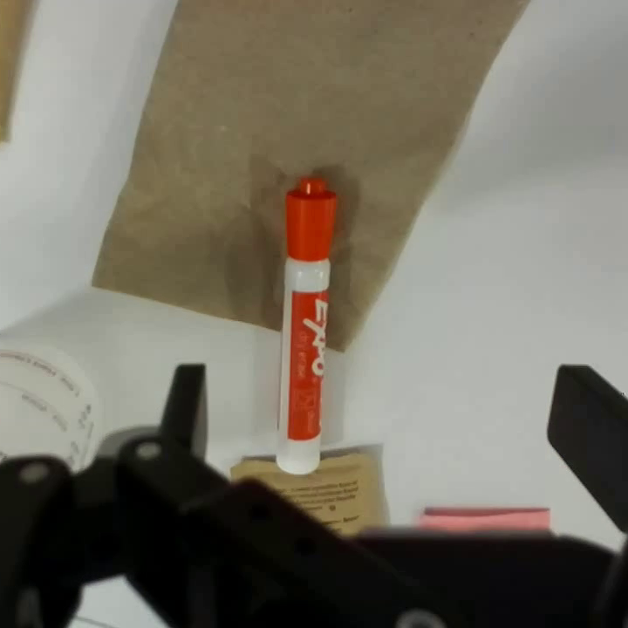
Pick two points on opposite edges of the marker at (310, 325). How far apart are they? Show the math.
Real size ≈ 1.6 cm
Opposite edges: (283, 325), (325, 326)
Size in the image = √((325 - 283)² + (326 - 325)²) = 42 px
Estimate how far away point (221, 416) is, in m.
0.272
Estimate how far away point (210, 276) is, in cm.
23.8
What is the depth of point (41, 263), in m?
0.240
